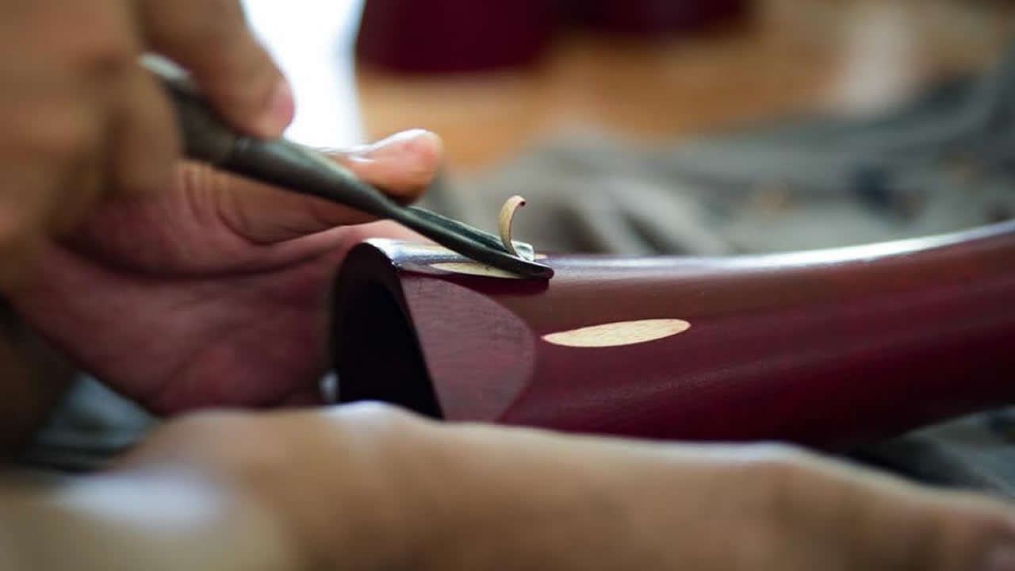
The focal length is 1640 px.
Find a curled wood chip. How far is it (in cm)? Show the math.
Pixel: (507, 221)
Edges: (507, 250), (511, 196)
Apparent size = √((511 - 507)² + (250 - 196)²) = 54 px
Real size ≈ 1.5 cm
Depth = focal length · real size / apparent size = 1640 · 1.5 / 54 = 45.6 cm
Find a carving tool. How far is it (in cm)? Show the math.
Pixel: (330, 183)
Edges: (153, 70), (552, 274)
Apparent size = √((552 - 153)² + (274 - 70)²) = 448 px
Real size ≈ 11.7 cm
Depth = focal length · real size / apparent size = 1640 · 11.7 / 448 = 42.8 cm
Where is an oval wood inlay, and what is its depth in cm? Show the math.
Pixel: (618, 333)
Edges: (543, 339), (691, 325)
Apparent size = √((691 - 543)² + (339 - 325)²) = 149 px
Real size ≈ 4.0 cm
Depth = focal length · real size / apparent size = 1640 · 4.0 / 149 = 44.0 cm
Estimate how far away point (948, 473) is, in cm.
49.4
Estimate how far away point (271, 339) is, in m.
0.52
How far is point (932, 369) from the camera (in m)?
0.47
